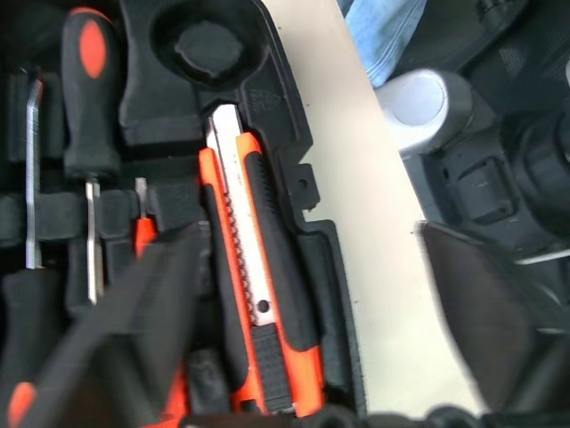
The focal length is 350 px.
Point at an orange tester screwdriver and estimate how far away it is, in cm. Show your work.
Position in the image: (272, 339)
Edge pixels: (216, 267), (296, 256)
Size in pixels = √((296 − 216)² + (267 − 256)²) = 81 px
Real size ≈ 3.4 cm
Distance = focal length × real size / size in pixels = 350 × 3.4 / 81 = 14.7 cm
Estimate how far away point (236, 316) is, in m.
0.141
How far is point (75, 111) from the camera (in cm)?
15.3
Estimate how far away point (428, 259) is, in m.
0.098
